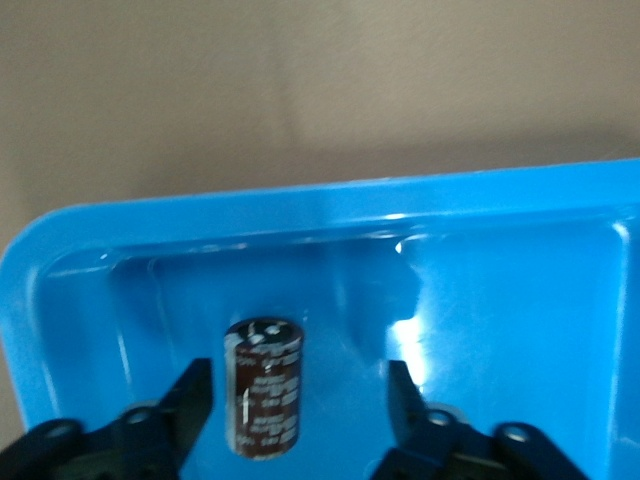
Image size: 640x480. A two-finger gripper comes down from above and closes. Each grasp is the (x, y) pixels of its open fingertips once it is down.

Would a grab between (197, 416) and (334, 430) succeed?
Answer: Yes

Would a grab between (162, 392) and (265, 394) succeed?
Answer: No

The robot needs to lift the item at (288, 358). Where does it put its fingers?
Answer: [[206, 372], [327, 378]]

